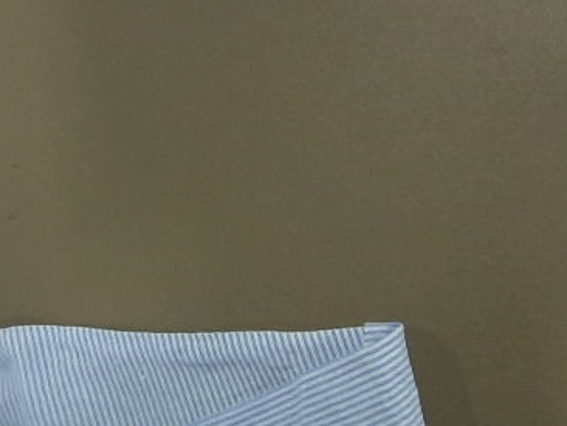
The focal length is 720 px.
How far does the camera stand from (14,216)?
0.950ft

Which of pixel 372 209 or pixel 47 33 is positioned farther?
pixel 47 33

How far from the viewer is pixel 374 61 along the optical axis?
0.849ft

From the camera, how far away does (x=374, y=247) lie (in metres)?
0.253

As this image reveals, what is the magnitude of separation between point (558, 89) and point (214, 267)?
0.445 feet

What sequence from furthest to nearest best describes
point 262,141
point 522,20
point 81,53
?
point 81,53 > point 262,141 > point 522,20

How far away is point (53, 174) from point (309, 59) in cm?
11.1

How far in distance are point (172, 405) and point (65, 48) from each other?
0.147 m

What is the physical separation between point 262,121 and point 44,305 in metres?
0.113

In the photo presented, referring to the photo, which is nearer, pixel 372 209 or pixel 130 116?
pixel 372 209

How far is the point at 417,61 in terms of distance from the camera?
0.834 feet

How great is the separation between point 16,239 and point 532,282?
0.648 ft

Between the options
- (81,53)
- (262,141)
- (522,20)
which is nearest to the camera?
(522,20)

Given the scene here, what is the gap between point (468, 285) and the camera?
243 millimetres

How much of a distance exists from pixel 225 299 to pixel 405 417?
77 millimetres

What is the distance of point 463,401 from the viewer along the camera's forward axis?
240mm

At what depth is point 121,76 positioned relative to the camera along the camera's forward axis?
0.932 feet

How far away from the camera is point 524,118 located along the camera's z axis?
0.242 meters

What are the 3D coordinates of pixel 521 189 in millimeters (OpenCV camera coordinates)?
(80, -8, 241)

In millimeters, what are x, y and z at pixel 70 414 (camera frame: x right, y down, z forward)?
(-82, 77, 275)

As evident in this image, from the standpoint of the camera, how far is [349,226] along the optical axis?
0.255m

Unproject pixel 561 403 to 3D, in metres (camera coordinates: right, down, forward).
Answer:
(0.090, 0.062, 0.232)

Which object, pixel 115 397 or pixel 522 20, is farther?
pixel 115 397
